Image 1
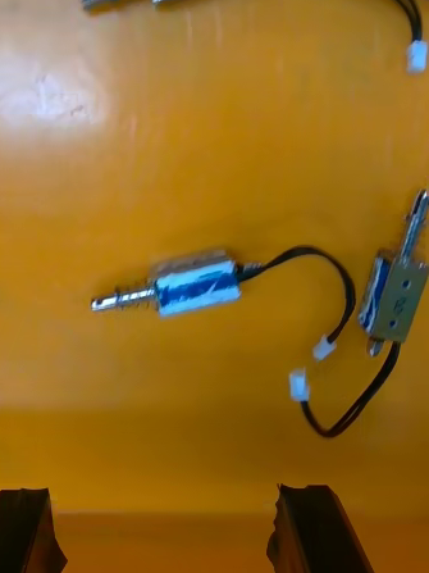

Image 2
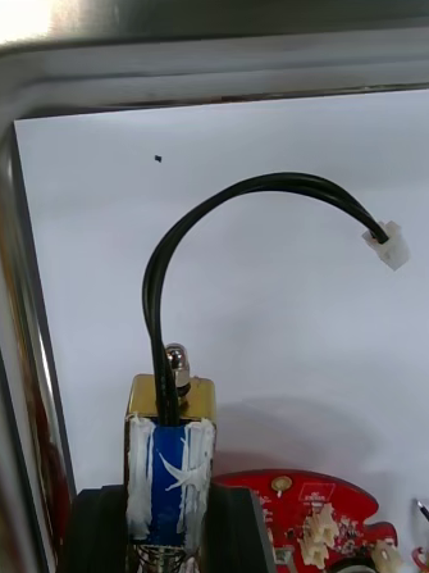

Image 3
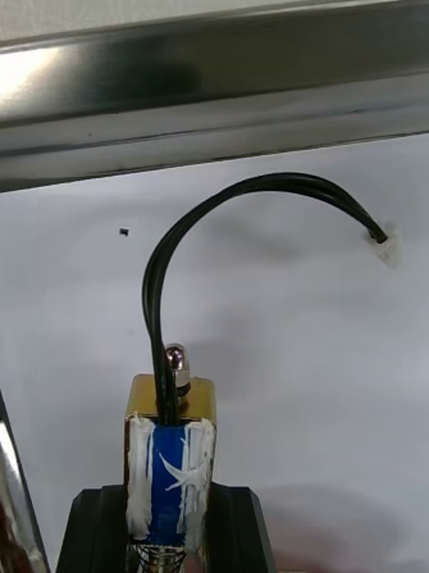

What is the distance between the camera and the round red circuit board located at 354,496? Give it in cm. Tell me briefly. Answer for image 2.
About 15.4 cm.

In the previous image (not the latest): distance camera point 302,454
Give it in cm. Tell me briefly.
Close to 16.3 cm.

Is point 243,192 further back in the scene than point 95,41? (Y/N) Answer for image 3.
Y

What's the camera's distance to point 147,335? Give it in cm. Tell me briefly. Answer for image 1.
The depth is 19.4 cm.

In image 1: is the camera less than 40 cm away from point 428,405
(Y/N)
Y

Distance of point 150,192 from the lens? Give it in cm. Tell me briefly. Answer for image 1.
17.6 cm or so.

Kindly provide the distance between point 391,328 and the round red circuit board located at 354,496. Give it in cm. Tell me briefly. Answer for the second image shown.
Around 5.0 cm.

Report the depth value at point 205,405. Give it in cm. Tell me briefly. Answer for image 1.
Close to 20.6 cm.

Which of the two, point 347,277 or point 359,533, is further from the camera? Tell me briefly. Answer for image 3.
Point 359,533 is more distant.

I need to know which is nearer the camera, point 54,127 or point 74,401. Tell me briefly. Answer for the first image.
Point 54,127 is closer.

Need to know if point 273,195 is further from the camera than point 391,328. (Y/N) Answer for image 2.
N

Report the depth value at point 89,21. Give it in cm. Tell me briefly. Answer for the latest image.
Roughly 9.3 cm from the viewpoint.

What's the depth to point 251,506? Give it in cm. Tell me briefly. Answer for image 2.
It's roughly 9.5 cm from the lens.

